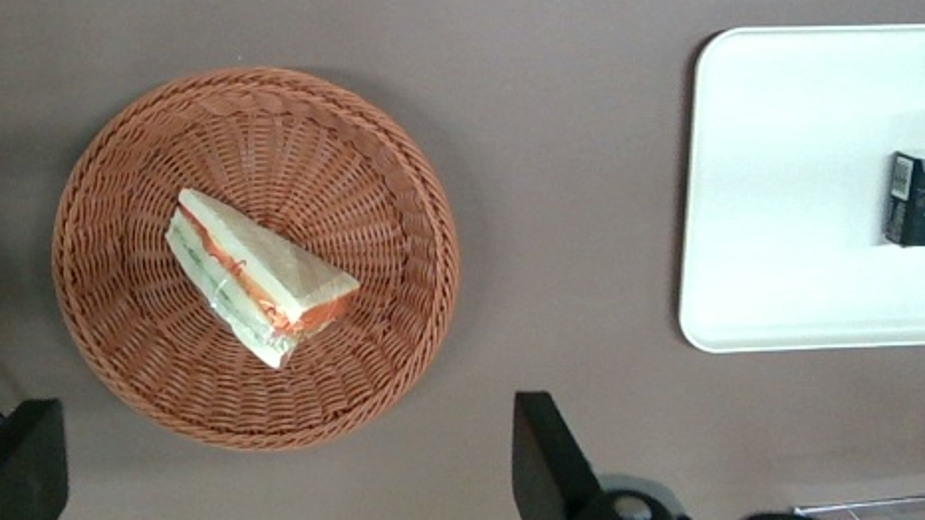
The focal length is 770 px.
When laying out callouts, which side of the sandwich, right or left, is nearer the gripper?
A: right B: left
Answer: A
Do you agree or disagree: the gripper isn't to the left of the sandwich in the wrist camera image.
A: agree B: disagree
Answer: A
